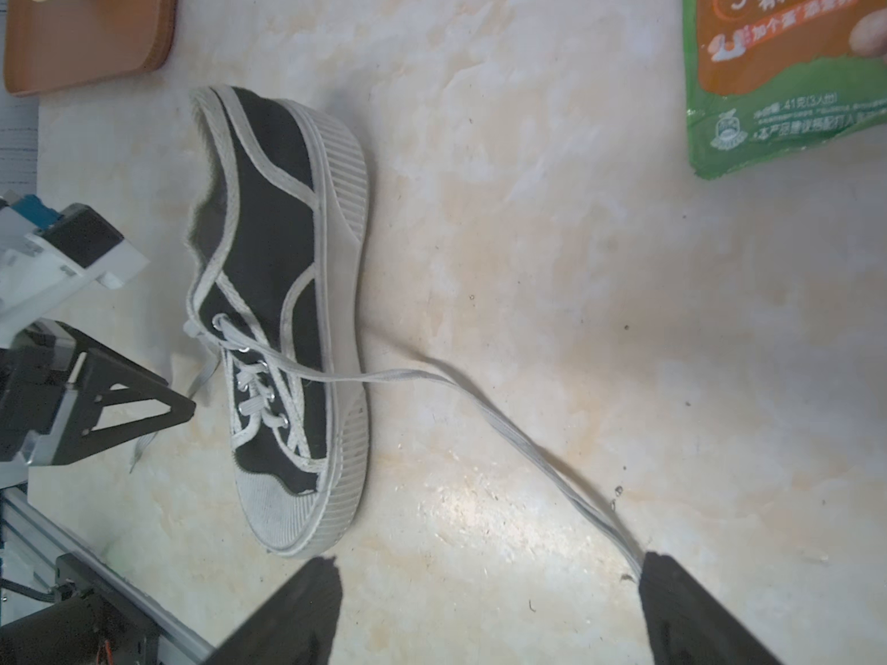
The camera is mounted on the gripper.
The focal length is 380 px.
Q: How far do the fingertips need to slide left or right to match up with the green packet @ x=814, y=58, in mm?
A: Right: 110 mm
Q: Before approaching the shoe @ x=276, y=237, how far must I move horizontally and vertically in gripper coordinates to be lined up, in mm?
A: Left: 108 mm and up: 47 mm
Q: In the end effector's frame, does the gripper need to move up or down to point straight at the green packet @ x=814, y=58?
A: Up
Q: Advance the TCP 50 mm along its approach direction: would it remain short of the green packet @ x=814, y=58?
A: Yes
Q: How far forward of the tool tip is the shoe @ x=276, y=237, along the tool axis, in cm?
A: Around 12.8 cm
